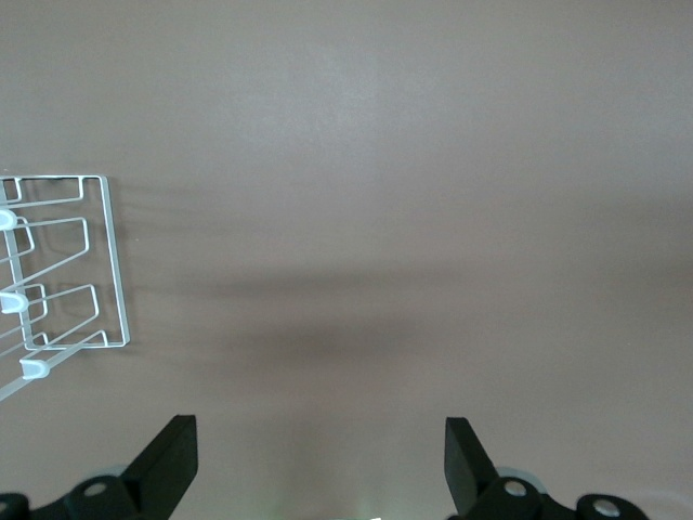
how far is the surface at 120,379 from the surface at 234,46 in real life
A rough figure will do.
47 centimetres.

The surface at 314,82 is how far from the surface at 376,482? A rough figure will do.
57 centimetres.

I want to know how far the surface at 437,416 is from the surface at 243,298. A rough figure will do.
33 centimetres.

depth from camera for the surface at 437,416
A rough figure will do.
61 centimetres.

Nearer to camera: the surface at 314,82, or the surface at 376,482?
The surface at 314,82.

From where the camera stands, is the surface at 234,46 or the surface at 256,469 closer?
The surface at 234,46.

